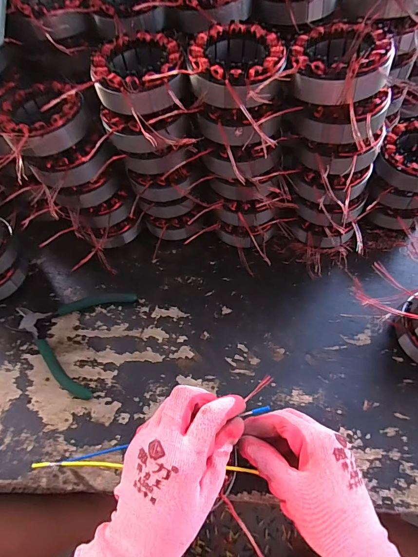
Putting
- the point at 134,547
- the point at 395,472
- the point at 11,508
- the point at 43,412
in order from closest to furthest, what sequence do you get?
1. the point at 134,547
2. the point at 395,472
3. the point at 43,412
4. the point at 11,508

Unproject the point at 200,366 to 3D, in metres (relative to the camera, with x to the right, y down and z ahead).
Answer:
(-0.009, 0.099, 0.387)

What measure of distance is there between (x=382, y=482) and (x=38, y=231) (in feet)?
1.665

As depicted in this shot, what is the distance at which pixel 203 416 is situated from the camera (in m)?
0.259

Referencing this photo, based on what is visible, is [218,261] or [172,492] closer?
[172,492]

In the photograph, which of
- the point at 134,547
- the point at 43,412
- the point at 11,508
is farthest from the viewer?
the point at 11,508

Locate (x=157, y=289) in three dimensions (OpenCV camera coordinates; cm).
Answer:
(-6.7, 1.4, 44.4)

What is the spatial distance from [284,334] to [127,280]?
0.211 meters

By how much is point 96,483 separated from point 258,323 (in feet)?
0.772

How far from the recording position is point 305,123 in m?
0.333

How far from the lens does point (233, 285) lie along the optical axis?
0.440m

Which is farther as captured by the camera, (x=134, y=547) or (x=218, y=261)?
(x=218, y=261)

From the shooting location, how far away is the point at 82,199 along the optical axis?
392 millimetres

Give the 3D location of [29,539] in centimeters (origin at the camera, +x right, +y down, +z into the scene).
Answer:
(-21.5, 31.3, 41.2)

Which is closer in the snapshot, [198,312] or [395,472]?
[395,472]

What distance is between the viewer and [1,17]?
0.333m

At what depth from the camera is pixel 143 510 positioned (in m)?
0.241

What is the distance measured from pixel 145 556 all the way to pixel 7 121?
0.390 metres

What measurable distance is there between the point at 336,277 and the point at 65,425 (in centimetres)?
35.8

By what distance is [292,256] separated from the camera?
0.460 m

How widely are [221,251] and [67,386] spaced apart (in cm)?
25.0

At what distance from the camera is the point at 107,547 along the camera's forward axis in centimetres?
24.3

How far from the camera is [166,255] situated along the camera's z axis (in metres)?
0.472
